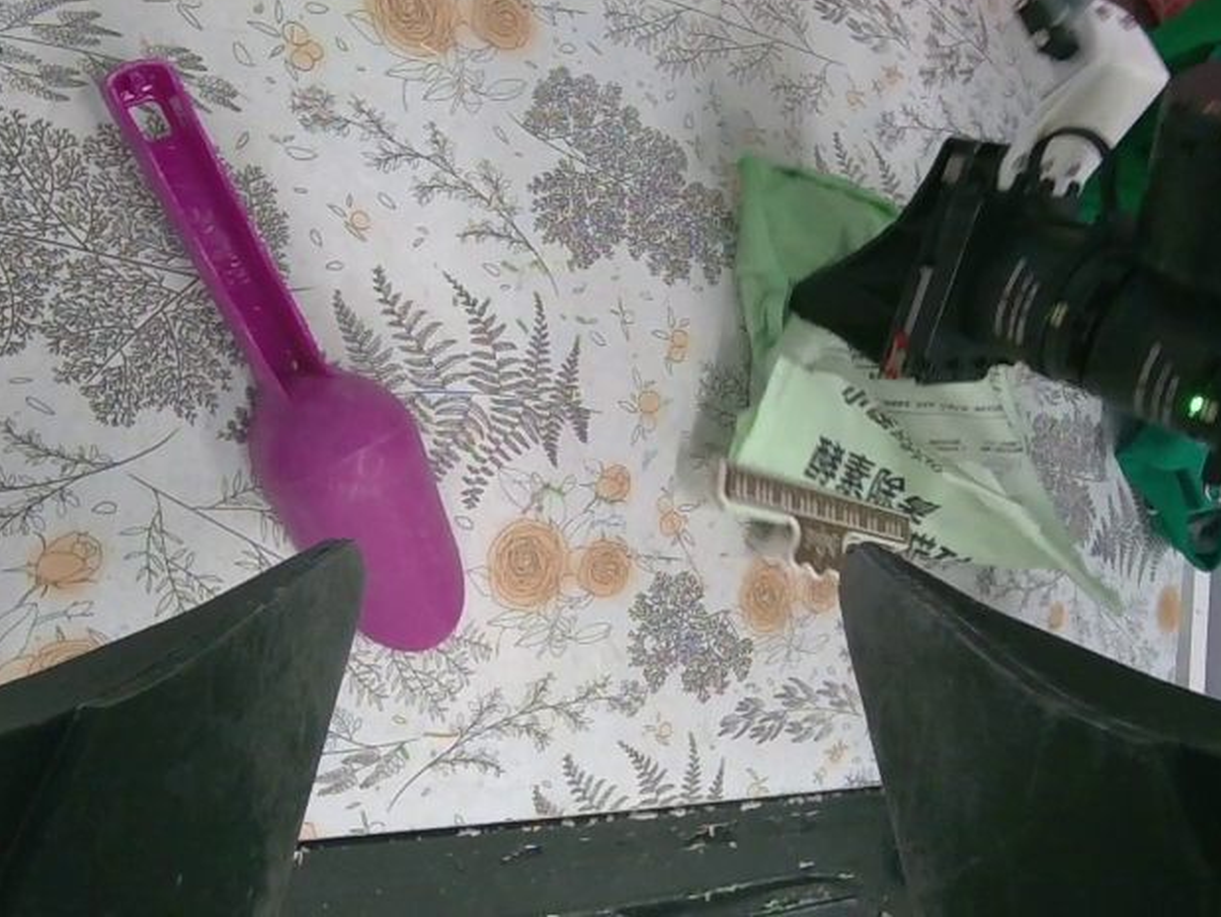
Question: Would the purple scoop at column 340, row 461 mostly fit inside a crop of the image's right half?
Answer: no

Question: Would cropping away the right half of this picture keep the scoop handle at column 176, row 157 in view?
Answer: yes

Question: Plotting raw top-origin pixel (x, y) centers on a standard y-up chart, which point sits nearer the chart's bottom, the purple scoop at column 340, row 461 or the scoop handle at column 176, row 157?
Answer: the scoop handle

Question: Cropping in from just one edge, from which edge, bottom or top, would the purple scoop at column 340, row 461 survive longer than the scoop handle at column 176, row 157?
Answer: top

